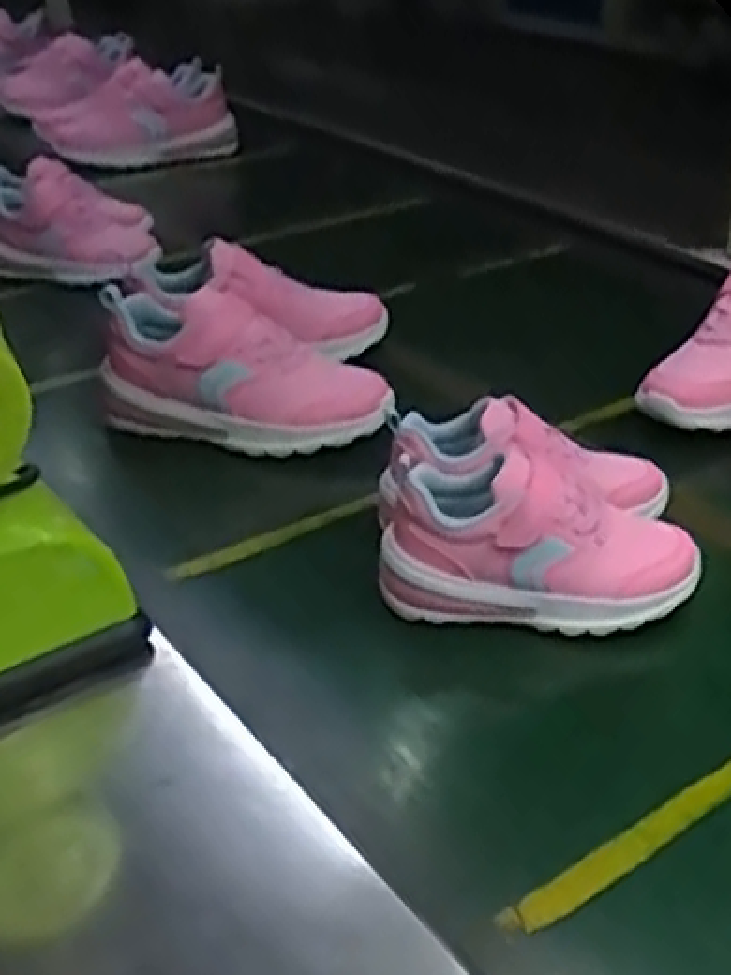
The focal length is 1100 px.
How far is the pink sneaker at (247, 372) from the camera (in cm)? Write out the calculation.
Edges: (106, 348), (395, 403)
True size parallel to the image plane ≈ 23.7 cm
Size in the image = √((395 − 106)² + (403 − 348)²) = 294 px
Depth = focal length × true size / size in the image = 1100 × 23.7 / 294 = 88.7 cm
